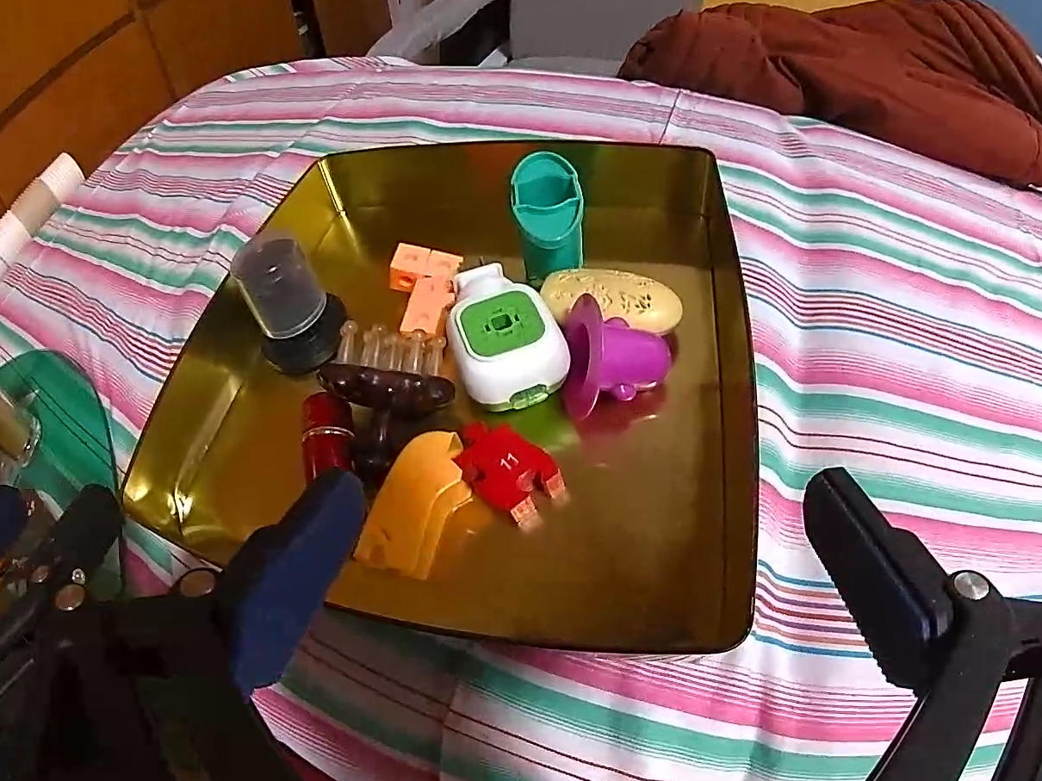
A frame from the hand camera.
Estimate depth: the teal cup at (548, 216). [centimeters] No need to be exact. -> Maybe 26 cm.
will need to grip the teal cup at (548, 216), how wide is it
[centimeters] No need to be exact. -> Roughly 4 cm.
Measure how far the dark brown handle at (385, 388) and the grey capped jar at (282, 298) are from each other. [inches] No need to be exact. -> My estimate is 4 in.
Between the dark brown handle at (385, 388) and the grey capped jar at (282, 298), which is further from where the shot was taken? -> Farther: the grey capped jar
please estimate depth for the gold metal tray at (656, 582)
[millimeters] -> 197 mm or so.
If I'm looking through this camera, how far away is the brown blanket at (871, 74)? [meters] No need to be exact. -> About 0.41 m.
